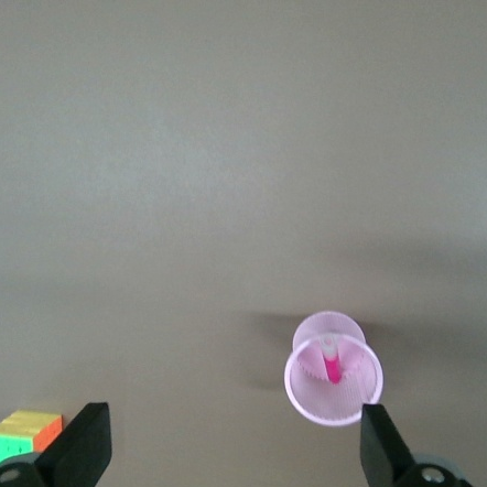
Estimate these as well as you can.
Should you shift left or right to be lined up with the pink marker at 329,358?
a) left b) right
b
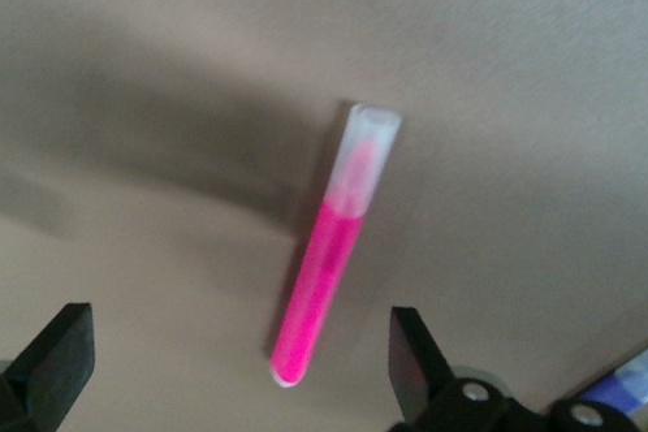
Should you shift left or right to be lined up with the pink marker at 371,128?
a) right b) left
a
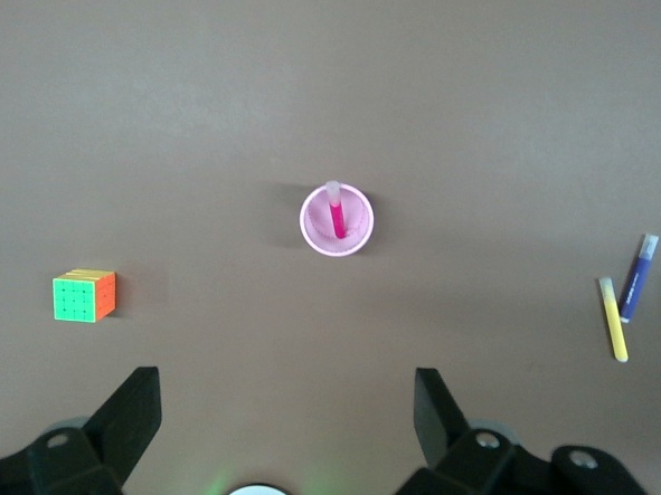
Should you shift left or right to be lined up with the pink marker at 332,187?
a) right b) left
a
